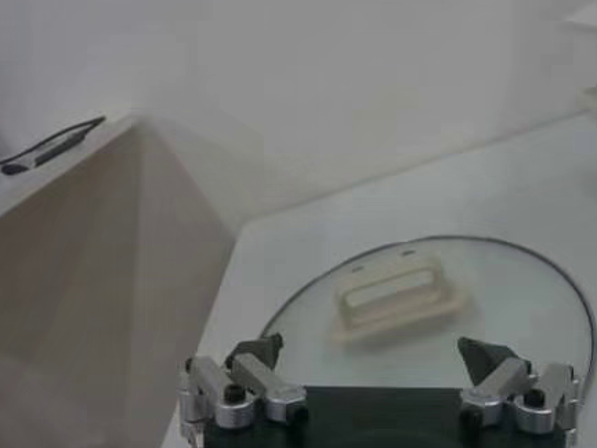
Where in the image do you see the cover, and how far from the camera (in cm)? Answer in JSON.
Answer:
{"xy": [505, 309], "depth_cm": 34.5}

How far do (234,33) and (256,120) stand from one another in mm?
111

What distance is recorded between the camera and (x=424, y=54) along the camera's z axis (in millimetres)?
579

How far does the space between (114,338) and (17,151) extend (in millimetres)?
333

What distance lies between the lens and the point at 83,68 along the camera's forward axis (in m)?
0.62

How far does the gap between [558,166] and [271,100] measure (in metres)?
0.37

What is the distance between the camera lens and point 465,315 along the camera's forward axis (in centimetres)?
35.6

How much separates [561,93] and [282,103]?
0.38 m

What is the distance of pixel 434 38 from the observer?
1.863 feet

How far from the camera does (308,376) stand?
368mm

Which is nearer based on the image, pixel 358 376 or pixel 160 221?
pixel 358 376

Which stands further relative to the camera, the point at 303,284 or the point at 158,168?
the point at 158,168

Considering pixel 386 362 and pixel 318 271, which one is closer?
pixel 386 362

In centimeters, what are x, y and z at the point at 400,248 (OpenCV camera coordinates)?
(10.8, 2.6, 47.2)

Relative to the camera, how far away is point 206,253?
2.402 feet

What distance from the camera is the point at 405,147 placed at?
636 millimetres

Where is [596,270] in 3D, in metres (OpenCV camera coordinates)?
(0.243, 0.038, 0.342)

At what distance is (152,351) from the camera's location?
82.4 centimetres
